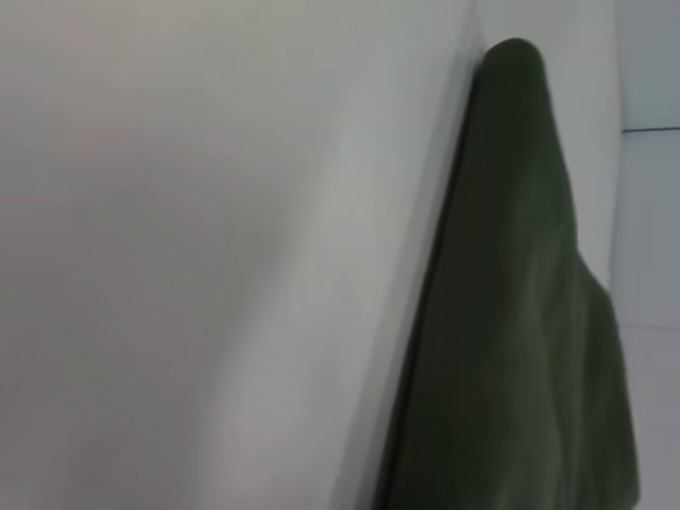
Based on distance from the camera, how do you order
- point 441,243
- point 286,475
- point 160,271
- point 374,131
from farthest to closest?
point 441,243
point 374,131
point 286,475
point 160,271

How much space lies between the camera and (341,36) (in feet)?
0.570

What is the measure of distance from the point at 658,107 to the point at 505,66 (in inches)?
35.44

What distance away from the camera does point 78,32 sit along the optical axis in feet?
0.320

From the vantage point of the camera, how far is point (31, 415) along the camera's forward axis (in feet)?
0.302

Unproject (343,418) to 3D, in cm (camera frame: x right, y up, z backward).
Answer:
(0.3, -4.5, -18.2)

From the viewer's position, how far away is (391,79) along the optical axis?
0.205 metres

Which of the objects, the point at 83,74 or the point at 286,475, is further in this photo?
the point at 286,475

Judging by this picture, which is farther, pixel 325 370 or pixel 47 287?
pixel 325 370

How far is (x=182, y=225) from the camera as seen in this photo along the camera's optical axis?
11.9cm

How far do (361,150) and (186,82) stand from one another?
76mm

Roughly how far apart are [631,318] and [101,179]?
933 mm

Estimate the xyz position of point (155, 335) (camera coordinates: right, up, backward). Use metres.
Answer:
(-0.031, -0.013, -0.114)

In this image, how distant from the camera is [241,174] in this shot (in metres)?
0.135

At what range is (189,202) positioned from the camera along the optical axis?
121mm

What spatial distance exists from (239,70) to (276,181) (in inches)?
1.02

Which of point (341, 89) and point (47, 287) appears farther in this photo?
point (341, 89)

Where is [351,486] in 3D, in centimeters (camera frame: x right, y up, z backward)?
(0.5, -6.5, -18.7)

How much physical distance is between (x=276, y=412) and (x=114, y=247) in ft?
0.206

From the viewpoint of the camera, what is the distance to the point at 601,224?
0.866 metres

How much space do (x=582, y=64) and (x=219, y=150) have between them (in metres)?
0.589

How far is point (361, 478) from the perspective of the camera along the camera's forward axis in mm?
193

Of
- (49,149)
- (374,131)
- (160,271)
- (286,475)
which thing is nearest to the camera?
(49,149)
